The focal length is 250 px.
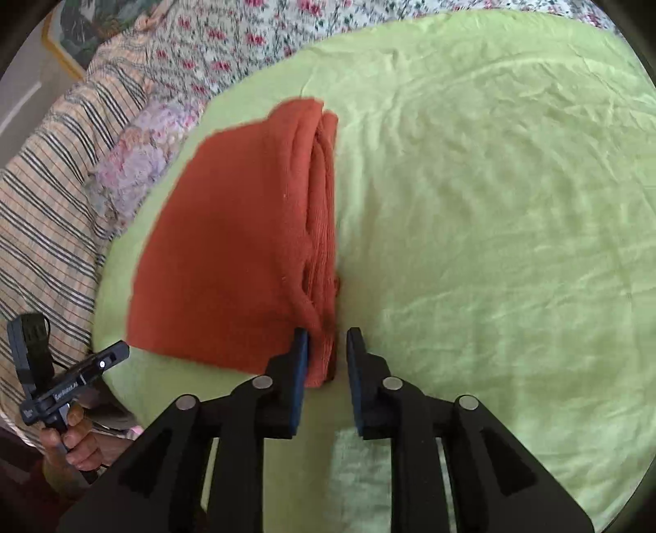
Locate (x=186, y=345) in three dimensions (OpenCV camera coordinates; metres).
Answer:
(-0.103, 0.056, 0.162)

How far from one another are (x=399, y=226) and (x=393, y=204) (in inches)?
0.83

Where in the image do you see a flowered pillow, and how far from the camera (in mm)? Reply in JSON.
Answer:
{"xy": [135, 163], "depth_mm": 502}

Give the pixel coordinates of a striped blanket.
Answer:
(44, 197)

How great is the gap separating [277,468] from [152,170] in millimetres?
740

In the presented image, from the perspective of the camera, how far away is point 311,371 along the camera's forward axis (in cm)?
12.0

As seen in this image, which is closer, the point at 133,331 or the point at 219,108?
the point at 133,331

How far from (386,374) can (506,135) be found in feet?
0.59

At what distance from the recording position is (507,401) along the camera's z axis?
0.220ft

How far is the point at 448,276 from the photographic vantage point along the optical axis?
0.365 feet

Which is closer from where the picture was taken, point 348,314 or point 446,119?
point 348,314

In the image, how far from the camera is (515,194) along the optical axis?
106 millimetres

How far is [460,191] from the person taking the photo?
13.1cm

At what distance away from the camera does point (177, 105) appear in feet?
1.79

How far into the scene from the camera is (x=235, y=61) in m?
0.42

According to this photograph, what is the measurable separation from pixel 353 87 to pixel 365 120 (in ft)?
0.29

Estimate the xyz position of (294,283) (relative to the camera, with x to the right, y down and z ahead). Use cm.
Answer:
(-1.5, 0.7, 12.8)

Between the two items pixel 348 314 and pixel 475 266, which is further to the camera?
pixel 348 314

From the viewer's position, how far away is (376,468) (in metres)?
0.08

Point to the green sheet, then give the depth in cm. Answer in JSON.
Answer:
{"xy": [492, 204], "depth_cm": 11.3}
